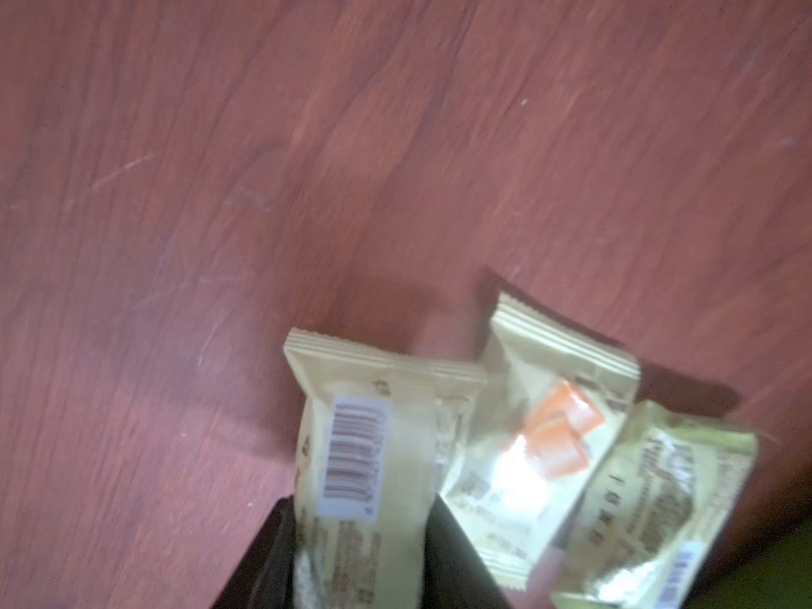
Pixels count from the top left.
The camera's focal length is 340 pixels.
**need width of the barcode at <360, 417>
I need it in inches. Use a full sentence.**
The barcode at <360, 417> is approximately 0.5 in in width.

